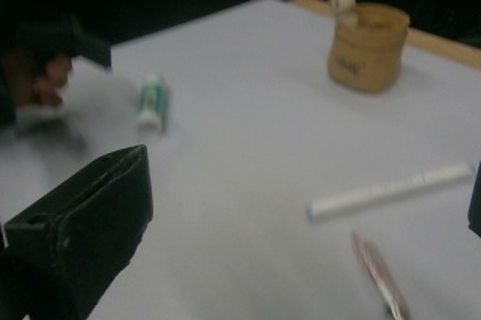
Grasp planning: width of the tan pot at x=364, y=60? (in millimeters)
~73 millimeters.
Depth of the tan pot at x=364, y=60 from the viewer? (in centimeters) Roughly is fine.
~35 centimeters.
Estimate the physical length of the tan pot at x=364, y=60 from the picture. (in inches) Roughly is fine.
~4 inches.
